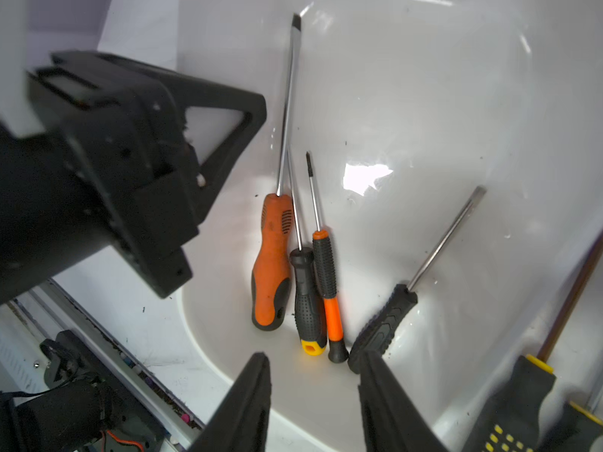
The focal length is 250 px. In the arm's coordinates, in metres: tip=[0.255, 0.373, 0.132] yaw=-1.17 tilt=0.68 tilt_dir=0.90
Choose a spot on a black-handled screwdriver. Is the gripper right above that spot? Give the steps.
Black-handled screwdriver: at (384, 324)
Spot straight below the gripper: (364, 310)
Gap right in the image ≈ 0.016 m
Gap up in the image ≈ -0.006 m
Image right, in the arm's axes = (cos(yaw), sin(yaw)) = (cos(-1.17), sin(-1.17)) = (0.390, -0.921)
Image up, in the arm's axes = (-sin(yaw), cos(yaw)) = (0.921, 0.390)
Move = gap right × image right + gap up × image up = 0.016 × (0.390, -0.921) + (-0.006) × (0.921, 0.390) = (0.001, -0.017) m
New position = tip + move = (0.255, 0.373) + (0.001, -0.017) = (0.256, 0.356) m
Distance to move = √(0.001² + (-0.017)²) = 0.017 m
Lined up (within 0.02 m)? 0.017 < 0.02, so yes
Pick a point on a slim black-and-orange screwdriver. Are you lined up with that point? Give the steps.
Slim black-and-orange screwdriver: at (327, 281)
Spot straight below the gripper: (364, 310)
Gap right in the image ≈ -0.023 m
Gap up in the image ≈ 0.021 m
Image right, in the arm's axes = (cos(yaw), sin(yaw)) = (cos(-1.17), sin(-1.17)) = (0.390, -0.921)
Image up, in the arm's axes = (-sin(yaw), cos(yaw)) = (0.921, 0.390)
Move = gap right × image right + gap up × image up = -0.023 × (0.390, -0.921) + 0.021 × (0.921, 0.390) = (0.010, 0.029) m
New position = tip + move = (0.255, 0.373) + (0.010, 0.029) = (0.265, 0.402) m
Distance to move = √(0.010² + 0.029²) = 0.031 m
Lined up (within 0.02 m)? 0.031 ≥ 0.02, so no
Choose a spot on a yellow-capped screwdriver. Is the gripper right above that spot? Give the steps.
Yellow-capped screwdriver: at (306, 300)
Spot straight below the gripper: (364, 310)
Gap right in the image ≈ -0.037 m
Gap up in the image ≈ 0.007 m
Image right, in the arm's axes = (cos(yaw), sin(yaw)) = (cos(-1.17), sin(-1.17)) = (0.390, -0.921)
Image up, in the arm's axes = (-sin(yaw), cos(yaw)) = (0.921, 0.390)
Move = gap right × image right + gap up × image up = -0.037 × (0.390, -0.921) + 0.007 × (0.921, 0.390) = (-0.008, 0.037) m
New position = tip + move = (0.255, 0.373) + (-0.008, 0.037) = (0.247, 0.410) m
Distance to move = √((-0.008)² + 0.037²) = 0.038 m
Lined up (within 0.02 m)? 0.038 ≥ 0.02, so no
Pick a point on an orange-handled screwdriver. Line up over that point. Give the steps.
Orange-handled screwdriver: at (271, 266)
Spot straight below the gripper: (364, 310)
Gap right in the image ≈ -0.060 m
Gap up in the image ≈ 0.031 m
Image right, in the arm's axes = (cos(yaw), sin(yaw)) = (cos(-1.17), sin(-1.17)) = (0.390, -0.921)
Image up, in the arm's axes = (-sin(yaw), cos(yaw)) = (0.921, 0.390)
Move = gap right × image right + gap up × image up = -0.060 × (0.390, -0.921) + 0.031 × (0.921, 0.390) = (0.005, 0.067) m
New position = tip + move = (0.255, 0.373) + (0.005, 0.067) = (0.260, 0.440) m
Distance to move = √(0.005² + 0.067²) = 0.067 m
Lined up before the move (within 0.02 m)? 0.067 ≥ 0.02, so no
